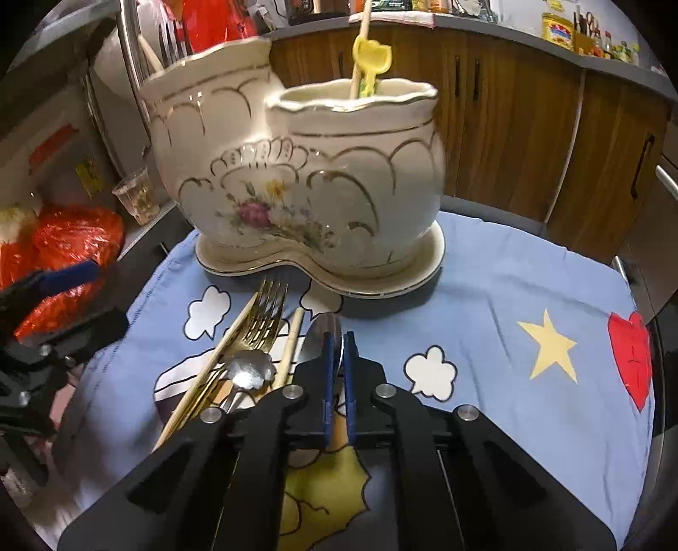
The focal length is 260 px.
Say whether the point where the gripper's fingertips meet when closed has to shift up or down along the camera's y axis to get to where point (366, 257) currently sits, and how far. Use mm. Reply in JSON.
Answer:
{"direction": "up", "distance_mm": 47}

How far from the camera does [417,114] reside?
8.2 cm

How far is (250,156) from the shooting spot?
10.8cm

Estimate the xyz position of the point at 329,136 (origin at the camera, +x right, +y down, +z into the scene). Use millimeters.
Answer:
(-2, -53, 87)

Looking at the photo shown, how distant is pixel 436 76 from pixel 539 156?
1.434 feet

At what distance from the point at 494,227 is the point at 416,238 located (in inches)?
4.45

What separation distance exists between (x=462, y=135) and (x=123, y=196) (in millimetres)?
954

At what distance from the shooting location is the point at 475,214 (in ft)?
3.06

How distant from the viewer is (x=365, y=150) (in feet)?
0.29

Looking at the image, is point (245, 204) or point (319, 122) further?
point (245, 204)

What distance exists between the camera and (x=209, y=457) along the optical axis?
4.8 centimetres

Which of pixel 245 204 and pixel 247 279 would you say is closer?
pixel 245 204

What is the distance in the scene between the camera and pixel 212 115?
9.4 centimetres

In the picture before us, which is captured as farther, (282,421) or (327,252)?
(327,252)

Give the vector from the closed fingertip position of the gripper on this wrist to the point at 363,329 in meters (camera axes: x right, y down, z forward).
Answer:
(0.015, -0.006, 0.021)

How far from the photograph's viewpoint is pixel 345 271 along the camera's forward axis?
14.3 centimetres

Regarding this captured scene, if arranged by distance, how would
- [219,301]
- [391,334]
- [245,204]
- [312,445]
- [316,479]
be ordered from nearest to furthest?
[312,445] < [316,479] < [245,204] < [391,334] < [219,301]

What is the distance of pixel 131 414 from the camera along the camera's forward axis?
118 mm

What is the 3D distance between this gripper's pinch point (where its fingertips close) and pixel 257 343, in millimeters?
54

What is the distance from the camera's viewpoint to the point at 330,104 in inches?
3.01

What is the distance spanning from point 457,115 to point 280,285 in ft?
2.82

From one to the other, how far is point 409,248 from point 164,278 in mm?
197

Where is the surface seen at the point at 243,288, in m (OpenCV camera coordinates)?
(-0.066, 0.007, 0.180)

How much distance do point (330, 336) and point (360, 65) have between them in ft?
0.48

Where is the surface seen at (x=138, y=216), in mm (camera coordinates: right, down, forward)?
(-342, -107, 349)

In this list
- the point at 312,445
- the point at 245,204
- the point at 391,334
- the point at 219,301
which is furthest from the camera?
the point at 219,301

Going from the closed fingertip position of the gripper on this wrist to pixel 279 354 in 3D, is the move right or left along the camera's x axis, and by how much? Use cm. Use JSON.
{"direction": "left", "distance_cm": 3.4}
